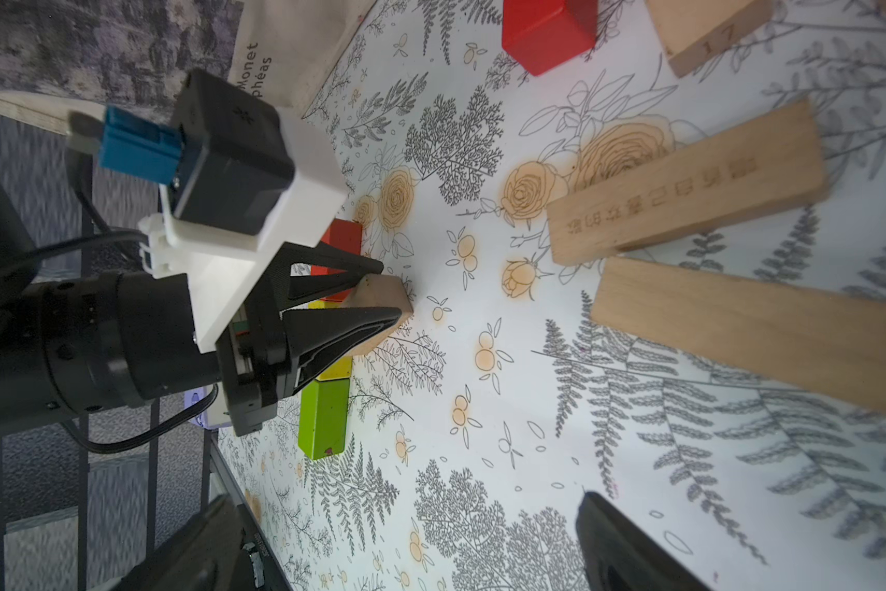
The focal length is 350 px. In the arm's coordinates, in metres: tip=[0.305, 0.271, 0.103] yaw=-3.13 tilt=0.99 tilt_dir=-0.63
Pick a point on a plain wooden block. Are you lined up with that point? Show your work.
Plain wooden block: at (810, 338)
Going straight down, the gripper lands at: (568, 446)
Offset right in the image ≈ 0.073 m
Offset up in the image ≈ 0.045 m
Image right, in the arm's axes = (cos(yaw), sin(yaw)) = (cos(-3.13), sin(-3.13)) = (-1.000, -0.012)
Image up, in the arm's axes = (-sin(yaw), cos(yaw)) = (0.012, -1.000)
Move = offset right × image right + offset up × image up = 0.073 × (-1.000, -0.012) + 0.045 × (0.012, -1.000) = (-0.072, -0.046) m
Target = tip + move = (0.305, 0.271) + (-0.072, -0.046) = (0.233, 0.225) m
Distance to move = √((-0.072)² + (-0.046)²) = 0.085 m
Lined up (within 0.02 m)? 0.085 ≥ 0.02, so no
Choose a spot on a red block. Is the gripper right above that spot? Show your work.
Red block: at (548, 29)
Going straight down, the gripper lands at: (568, 446)
Offset right in the image ≈ 0.009 m, after correcting for the viewing angle (in raw pixels, the point is left of the landing spot)
Offset up in the image ≈ 0.161 m
Image right, in the arm's axes = (cos(yaw), sin(yaw)) = (cos(-3.13), sin(-3.13)) = (-1.000, -0.012)
Image up, in the arm's axes = (-sin(yaw), cos(yaw)) = (0.012, -1.000)
Move = offset right × image right + offset up × image up = 0.009 × (-1.000, -0.012) + 0.161 × (0.012, -1.000) = (-0.007, -0.161) m
Target = tip + move = (0.305, 0.271) + (-0.007, -0.161) = (0.298, 0.110) m
Distance to move = √((-0.007)² + (-0.161)²) = 0.161 m
Lined up (within 0.02 m)? 0.161 ≥ 0.02, so no
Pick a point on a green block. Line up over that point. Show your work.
Green block: at (323, 396)
Going straight down, the gripper lands at: (568, 446)
Offset right in the image ≈ -0.185 m
Offset up in the image ≈ -0.002 m
Image right, in the arm's axes = (cos(yaw), sin(yaw)) = (cos(-3.13), sin(-3.13)) = (-1.000, -0.012)
Image up, in the arm's axes = (-sin(yaw), cos(yaw)) = (0.012, -1.000)
Move = offset right × image right + offset up × image up = -0.185 × (-1.000, -0.012) + (-0.002) × (0.012, -1.000) = (0.185, 0.004) m
Target = tip + move = (0.305, 0.271) + (0.185, 0.004) = (0.490, 0.275) m
Distance to move = √(0.185² + 0.004²) = 0.185 m
Lined up to begin with (within 0.02 m)? 0.185 ≥ 0.02, so no
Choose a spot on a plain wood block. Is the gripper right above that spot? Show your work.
Plain wood block: at (700, 27)
Going straight down, the gripper lands at: (568, 446)
Offset right in the image ≈ 0.054 m
Offset up in the image ≈ 0.137 m
Image right, in the arm's axes = (cos(yaw), sin(yaw)) = (cos(-3.13), sin(-3.13)) = (-1.000, -0.012)
Image up, in the arm's axes = (-sin(yaw), cos(yaw)) = (0.012, -1.000)
Move = offset right × image right + offset up × image up = 0.054 × (-1.000, -0.012) + 0.137 × (0.012, -1.000) = (-0.052, -0.138) m
Target = tip + move = (0.305, 0.271) + (-0.052, -0.138) = (0.253, 0.133) m
Distance to move = √((-0.052)² + (-0.138)²) = 0.147 m
Lined up (within 0.02 m)? 0.147 ≥ 0.02, so no
